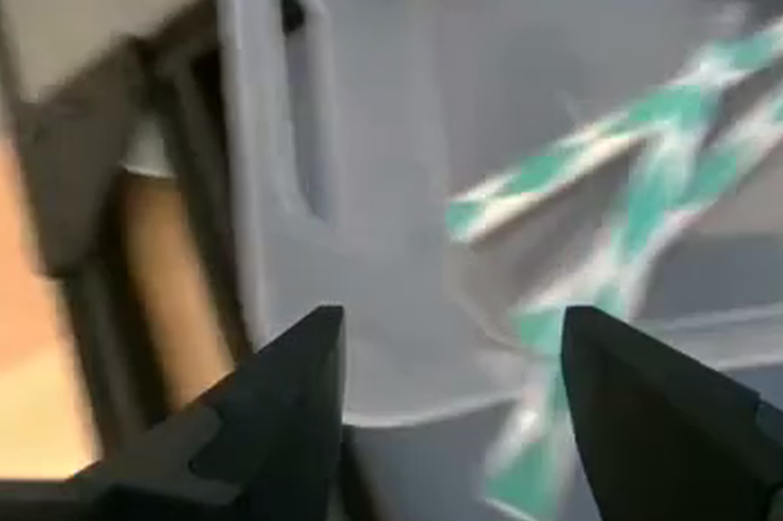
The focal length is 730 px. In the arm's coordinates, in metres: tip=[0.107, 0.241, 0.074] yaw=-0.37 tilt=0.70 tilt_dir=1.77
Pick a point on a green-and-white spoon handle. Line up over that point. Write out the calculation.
Green-and-white spoon handle: pixel (524, 448)
Where the gripper would land: (560, 348)
Offset right in the image ≈ -0.011 m
Offset up in the image ≈ -0.025 m
Image right, in the arm's axes = (cos(yaw), sin(yaw)) = (cos(-0.37), sin(-0.37)) = (0.932, -0.362)
Image up, in the arm's axes = (-sin(yaw), cos(yaw)) = (0.362, 0.932)
Move = offset right * image right + offset up * image up = -0.011 * (0.932, -0.362) + (-0.025) * (0.362, 0.932) = (-0.019, -0.019) m
Target = tip + move = (0.107, 0.241) + (-0.019, -0.019) = (0.088, 0.222) m
Distance to move = sqrt((-0.019)^2 + (-0.019)^2) = 0.027 m
Lined up before moving (within 0.02 m)? 0.027 >= 0.02, so no
